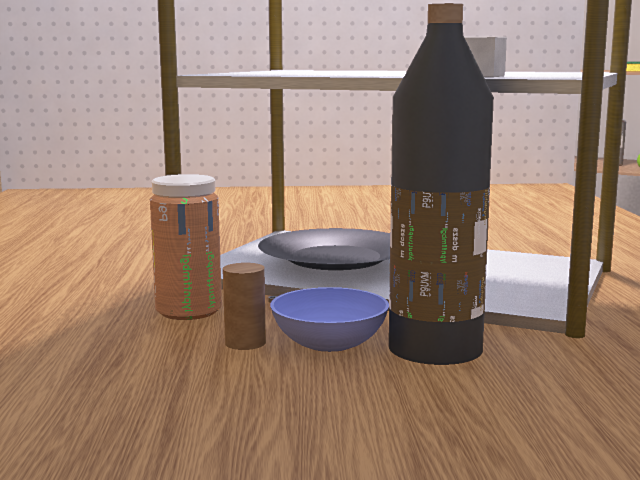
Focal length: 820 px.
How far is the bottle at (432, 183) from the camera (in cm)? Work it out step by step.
True size ≈ 8.5 cm
Edge pixels: (391, 183), (489, 184)
Size in pixels = √((489 - 391)² + (184 - 183)²) = 98 px
Distance = focal length · true size / size in pixels = 820 · 8.5 / 98 = 71.1 cm
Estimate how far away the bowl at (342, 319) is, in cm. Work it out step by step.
True size ≈ 10.0 cm
Edge pixels: (275, 319), (384, 319)
Size in pixels = 384 - 275 = 109 px
Distance = focal length · true size / size in pixels = 820 · 10.0 / 109 = 75.2 cm
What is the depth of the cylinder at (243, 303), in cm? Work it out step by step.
True size ≈ 8.0 cm
Edge pixels: (243, 263), (245, 349)
Size in pixels = √((245 - 243)² + (349 - 263)²) = 86 px
Distance = focal length · true size / size in pixels = 820 · 8.0 / 86 = 76.3 cm
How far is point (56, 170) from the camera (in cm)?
168.0
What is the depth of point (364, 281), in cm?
95.1
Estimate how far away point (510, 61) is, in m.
1.673
